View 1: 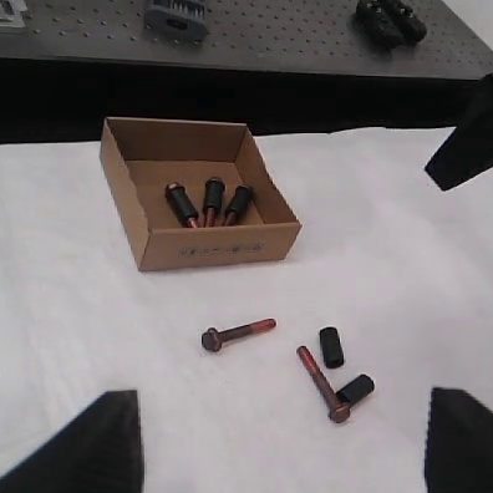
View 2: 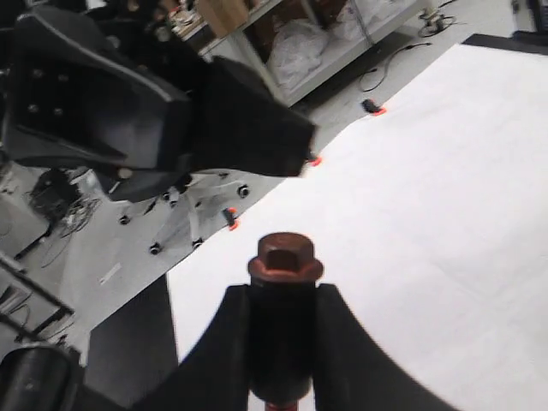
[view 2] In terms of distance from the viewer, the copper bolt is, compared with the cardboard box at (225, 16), closer.
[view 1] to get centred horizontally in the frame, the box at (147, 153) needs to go right.
